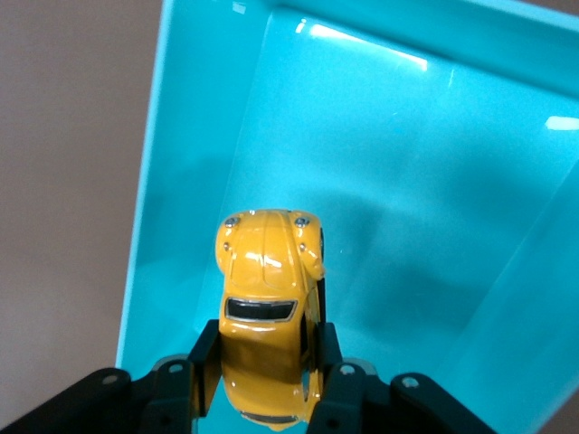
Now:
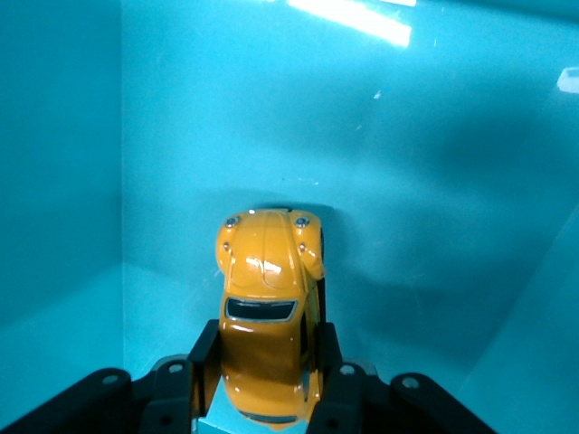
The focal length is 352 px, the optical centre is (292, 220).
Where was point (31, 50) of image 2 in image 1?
[217, 70]
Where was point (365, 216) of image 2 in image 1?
[405, 201]
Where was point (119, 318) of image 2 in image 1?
[203, 266]
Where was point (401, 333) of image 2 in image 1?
[419, 289]
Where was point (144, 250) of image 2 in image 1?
hidden
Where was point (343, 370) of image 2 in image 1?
on the gripper
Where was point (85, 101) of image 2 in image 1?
[229, 103]
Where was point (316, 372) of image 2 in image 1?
moved
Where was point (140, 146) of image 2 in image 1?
[250, 138]
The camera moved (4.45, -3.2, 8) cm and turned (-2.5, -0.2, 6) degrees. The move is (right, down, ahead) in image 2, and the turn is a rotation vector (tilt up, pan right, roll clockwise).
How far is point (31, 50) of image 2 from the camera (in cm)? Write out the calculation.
Same point in image 1: (217, 70)
Lens distortion: small
With the camera's turn undone = (217, 70) rotated by (2.5, 0.2, -6) degrees = (200, 61)
Shift in x = 200 - 31 = 169 px
Pixels from centre = 200 - 292 = -92 px
Depth = (focal length * move right - pixels from centre * move ahead) / shift = (352 * 4.45 - (-92) * 8) / 169 = (1566.4 - (-736)) / 169 = 2302.4 / 169 = 13.6 cm
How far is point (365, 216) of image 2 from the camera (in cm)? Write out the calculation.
Same point in image 1: (405, 201)
Lens distortion: small
With the camera's turn undone = (405, 201) rotated by (2.5, 0.2, -6) degrees = (403, 174)
Shift in y = 174 - 216 = -42 px
Pixels from centre = 174 - 220 = -46 px
Depth = (focal length * move down - pixels from centre * move ahead) / shift = (352 * (-3.2) - (-46) * 8) / (-42) = (-1126.4 - (-368)) / (-42) = -758.4 / (-42) = 18.1 cm
